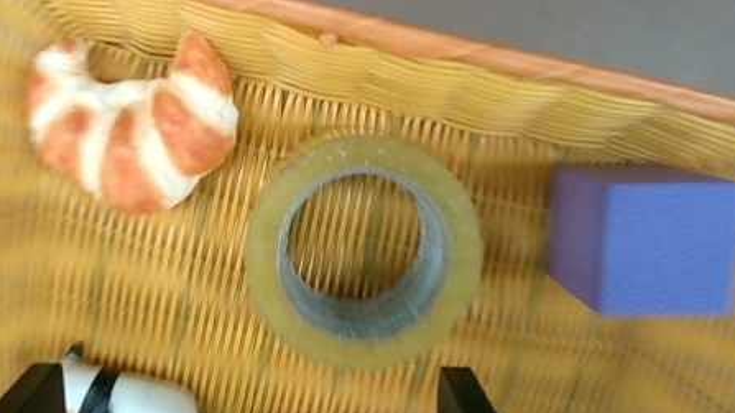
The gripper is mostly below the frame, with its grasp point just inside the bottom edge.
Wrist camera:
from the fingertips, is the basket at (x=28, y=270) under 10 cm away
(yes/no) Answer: no
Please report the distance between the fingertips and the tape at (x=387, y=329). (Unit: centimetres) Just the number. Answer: 15.7
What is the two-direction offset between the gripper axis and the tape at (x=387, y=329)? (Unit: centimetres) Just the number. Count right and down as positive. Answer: (5.7, 3.1)
